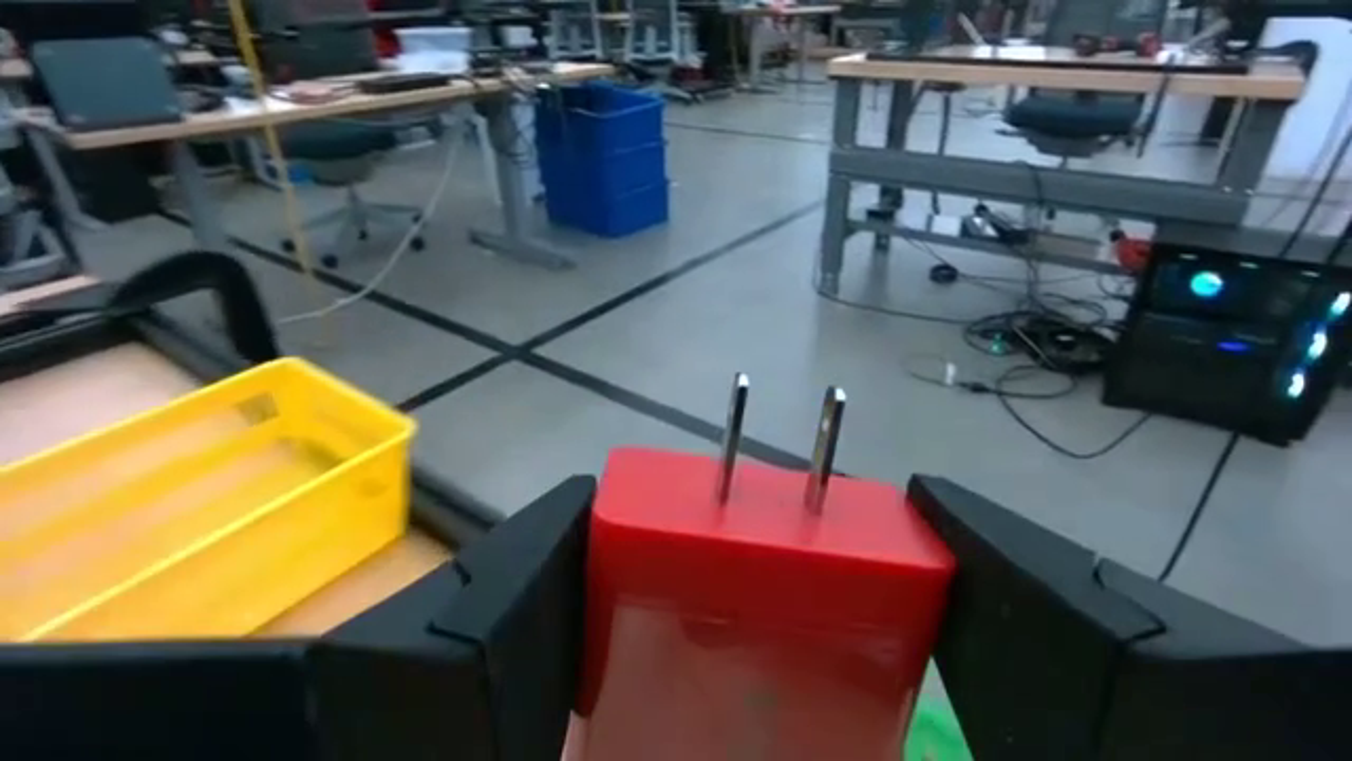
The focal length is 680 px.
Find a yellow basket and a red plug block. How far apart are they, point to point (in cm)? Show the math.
Yellow basket: pixel (191, 516), depth ≈ 30.9 cm
Red plug block: pixel (767, 578), depth ≈ 8.1 cm
Offset across the image ≈ 23.8 cm
Depth offset = 30.9 - 8.1 = 22.8 cm
Distance = sqrt(offset across the image^2 + depth offset^2) = sqrt(23.8^2 + 22.8^2) = 33.0 cm
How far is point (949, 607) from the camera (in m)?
0.086
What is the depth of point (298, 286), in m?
2.695
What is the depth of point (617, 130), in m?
2.978
